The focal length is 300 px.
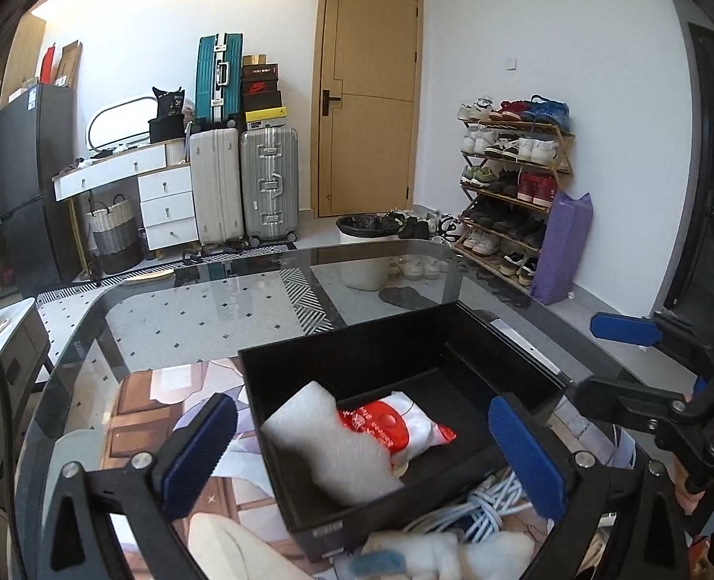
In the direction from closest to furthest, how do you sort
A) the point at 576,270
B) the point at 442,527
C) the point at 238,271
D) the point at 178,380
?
the point at 442,527 → the point at 178,380 → the point at 238,271 → the point at 576,270

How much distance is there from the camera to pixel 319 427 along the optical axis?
0.462 ft

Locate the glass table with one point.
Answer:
[195, 315]

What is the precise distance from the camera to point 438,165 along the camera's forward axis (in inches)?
89.19

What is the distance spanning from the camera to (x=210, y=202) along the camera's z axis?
1.58m

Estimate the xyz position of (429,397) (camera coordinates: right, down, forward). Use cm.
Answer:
(5.9, 8.8, 23.2)

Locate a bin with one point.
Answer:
[366, 238]

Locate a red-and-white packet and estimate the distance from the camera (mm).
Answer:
(400, 428), 179 mm

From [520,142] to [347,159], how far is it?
141.4 cm

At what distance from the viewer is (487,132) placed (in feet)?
4.67

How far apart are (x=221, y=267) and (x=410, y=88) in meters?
2.47

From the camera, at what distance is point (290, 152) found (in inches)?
63.81

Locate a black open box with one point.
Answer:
(346, 355)

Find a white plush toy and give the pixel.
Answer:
[444, 565]

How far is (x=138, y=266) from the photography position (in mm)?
1573

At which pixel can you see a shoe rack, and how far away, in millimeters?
(513,188), 1400 millimeters

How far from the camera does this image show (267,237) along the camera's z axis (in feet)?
5.94

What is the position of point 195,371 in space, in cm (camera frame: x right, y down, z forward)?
(-15.5, 7.6, 25.0)

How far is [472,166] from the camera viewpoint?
5.588 feet

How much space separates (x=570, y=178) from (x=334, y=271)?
1.49 meters

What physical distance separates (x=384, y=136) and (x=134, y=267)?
83.84 inches

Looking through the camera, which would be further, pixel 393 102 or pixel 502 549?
pixel 393 102

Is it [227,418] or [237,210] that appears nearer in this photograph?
[227,418]
